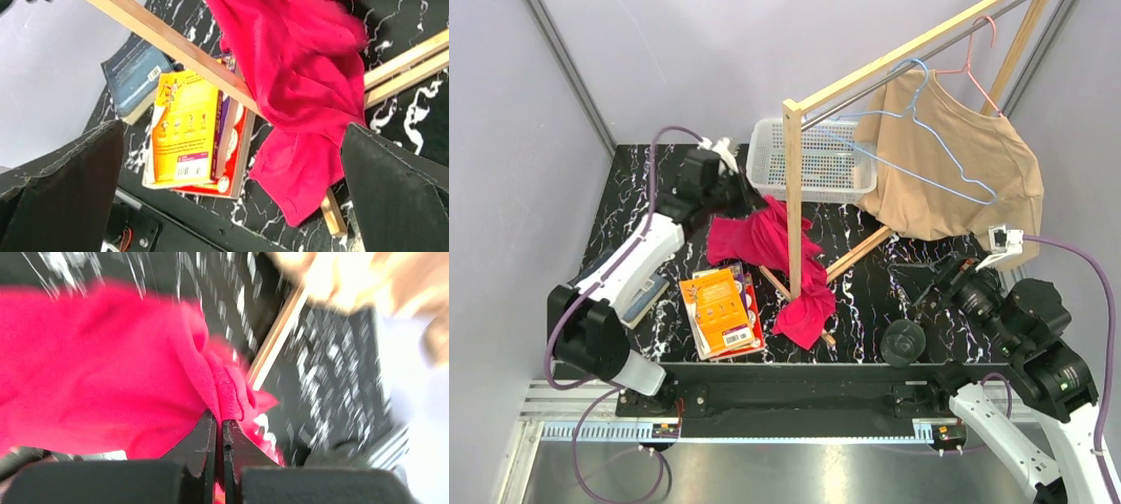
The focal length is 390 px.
Operator: How far ahead of your fingertips is the red t-shirt at pixel (287, 35), counting only the way the gripper faces?
Robot: around 24.9 cm
Operator: is the red t-shirt at pixel (287, 35) left of the jaws
Robot: no
